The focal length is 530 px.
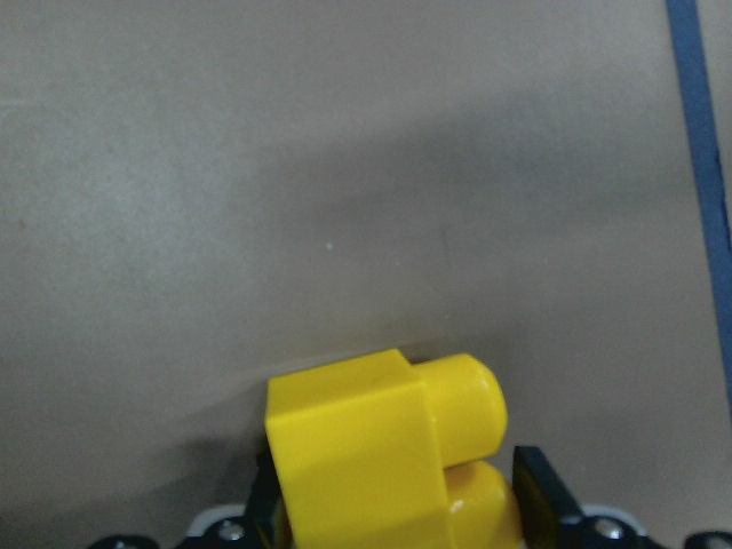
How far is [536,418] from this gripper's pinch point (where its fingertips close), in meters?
0.042

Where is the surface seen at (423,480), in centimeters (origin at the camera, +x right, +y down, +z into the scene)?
(1.3, 4.7, 12.2)

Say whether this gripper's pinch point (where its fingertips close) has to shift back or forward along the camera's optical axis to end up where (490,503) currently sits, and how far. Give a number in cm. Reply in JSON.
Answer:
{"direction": "back", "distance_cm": 2.8}

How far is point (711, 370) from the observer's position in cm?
17.4

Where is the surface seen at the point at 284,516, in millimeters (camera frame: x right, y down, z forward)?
(-20, 57, 127)

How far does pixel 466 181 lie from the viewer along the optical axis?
14.9cm

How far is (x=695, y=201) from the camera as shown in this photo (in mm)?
164

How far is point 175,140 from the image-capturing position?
134 millimetres

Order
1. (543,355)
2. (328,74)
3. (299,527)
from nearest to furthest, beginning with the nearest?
1. (299,527)
2. (328,74)
3. (543,355)

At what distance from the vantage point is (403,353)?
0.502ft

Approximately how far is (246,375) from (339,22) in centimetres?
9.7

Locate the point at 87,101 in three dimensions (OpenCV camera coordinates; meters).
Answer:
(-0.069, -0.043, 0.129)

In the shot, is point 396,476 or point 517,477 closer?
point 396,476

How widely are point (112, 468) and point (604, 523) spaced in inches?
4.81

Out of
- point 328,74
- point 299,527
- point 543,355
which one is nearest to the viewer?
point 299,527

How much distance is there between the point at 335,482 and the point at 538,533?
0.054 m

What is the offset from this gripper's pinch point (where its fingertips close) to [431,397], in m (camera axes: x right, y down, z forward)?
(0.003, -0.028, -0.033)

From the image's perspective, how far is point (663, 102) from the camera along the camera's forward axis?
15.7 cm

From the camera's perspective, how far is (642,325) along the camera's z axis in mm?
167

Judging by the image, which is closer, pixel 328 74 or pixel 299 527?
pixel 299 527

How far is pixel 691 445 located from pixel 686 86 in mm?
116

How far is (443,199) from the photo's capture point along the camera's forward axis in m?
0.149

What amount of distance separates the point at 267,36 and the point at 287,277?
6.2cm

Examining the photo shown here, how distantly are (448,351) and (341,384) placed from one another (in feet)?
0.138

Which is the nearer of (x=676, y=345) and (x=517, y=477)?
(x=517, y=477)

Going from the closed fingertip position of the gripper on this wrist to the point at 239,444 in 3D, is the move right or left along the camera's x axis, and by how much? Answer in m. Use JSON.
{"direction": "left", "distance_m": 0.049}

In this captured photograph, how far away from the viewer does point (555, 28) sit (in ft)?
0.485
